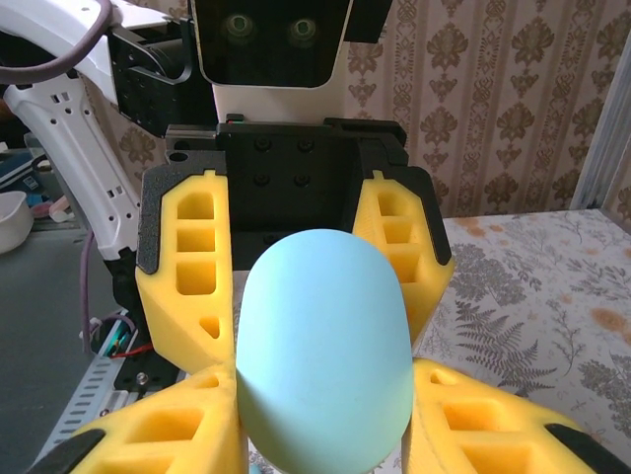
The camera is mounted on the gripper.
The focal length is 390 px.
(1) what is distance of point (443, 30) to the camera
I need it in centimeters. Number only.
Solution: 62.6
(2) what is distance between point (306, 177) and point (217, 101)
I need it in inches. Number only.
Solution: 1.8
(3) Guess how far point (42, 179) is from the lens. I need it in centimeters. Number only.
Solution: 86.4
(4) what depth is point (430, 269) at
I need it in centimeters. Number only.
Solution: 11.9
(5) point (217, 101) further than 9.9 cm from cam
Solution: yes
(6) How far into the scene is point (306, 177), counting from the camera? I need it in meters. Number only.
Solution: 0.154
